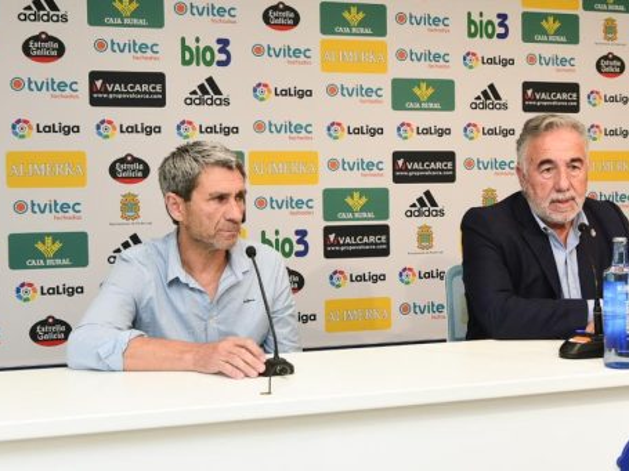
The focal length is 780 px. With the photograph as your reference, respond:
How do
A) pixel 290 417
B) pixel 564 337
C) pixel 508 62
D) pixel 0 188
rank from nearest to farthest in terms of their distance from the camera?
pixel 290 417 → pixel 564 337 → pixel 0 188 → pixel 508 62

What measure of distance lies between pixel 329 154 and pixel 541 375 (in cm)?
250

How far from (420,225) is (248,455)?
2776 mm

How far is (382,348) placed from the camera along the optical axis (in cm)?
191

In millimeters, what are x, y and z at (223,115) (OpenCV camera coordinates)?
(-440, -581, 3777)

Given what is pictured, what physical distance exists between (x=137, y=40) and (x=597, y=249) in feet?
7.66

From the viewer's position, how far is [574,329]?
2009 millimetres

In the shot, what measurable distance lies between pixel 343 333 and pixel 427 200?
2.67ft

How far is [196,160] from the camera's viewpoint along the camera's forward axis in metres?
2.24

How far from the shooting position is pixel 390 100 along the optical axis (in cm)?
399

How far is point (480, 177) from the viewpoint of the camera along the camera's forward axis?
13.5 feet

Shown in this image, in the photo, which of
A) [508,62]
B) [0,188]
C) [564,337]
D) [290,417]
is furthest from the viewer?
[508,62]

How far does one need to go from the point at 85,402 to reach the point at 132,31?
2.62m

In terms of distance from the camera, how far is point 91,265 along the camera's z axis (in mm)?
3647

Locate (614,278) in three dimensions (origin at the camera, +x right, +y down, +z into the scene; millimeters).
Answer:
(629, 90, 1616)

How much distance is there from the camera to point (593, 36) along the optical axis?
4299 mm

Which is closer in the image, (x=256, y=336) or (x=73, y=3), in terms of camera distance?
(x=256, y=336)

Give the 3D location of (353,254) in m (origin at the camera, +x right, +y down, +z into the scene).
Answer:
(0.20, 0.10, 3.95)

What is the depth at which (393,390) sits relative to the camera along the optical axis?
142cm

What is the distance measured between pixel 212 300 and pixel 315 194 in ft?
5.67

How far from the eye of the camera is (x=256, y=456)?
137 centimetres

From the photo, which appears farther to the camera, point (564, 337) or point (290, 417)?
point (564, 337)

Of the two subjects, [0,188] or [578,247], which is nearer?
[578,247]
